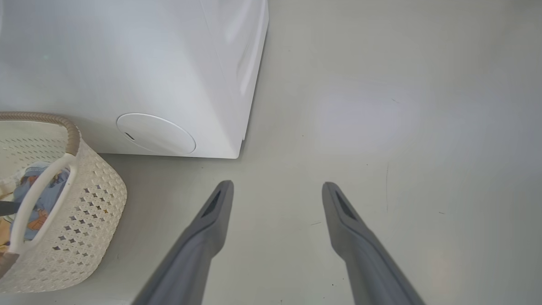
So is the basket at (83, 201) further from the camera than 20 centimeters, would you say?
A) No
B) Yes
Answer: B) Yes
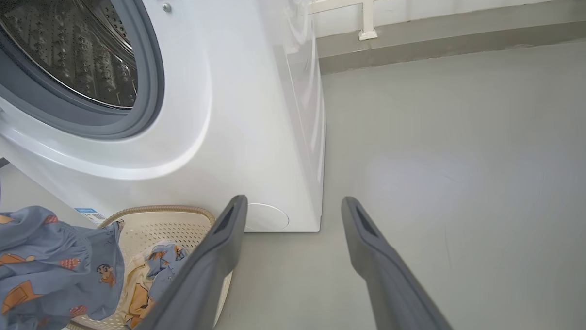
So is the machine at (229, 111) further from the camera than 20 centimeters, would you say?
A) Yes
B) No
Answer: A) Yes
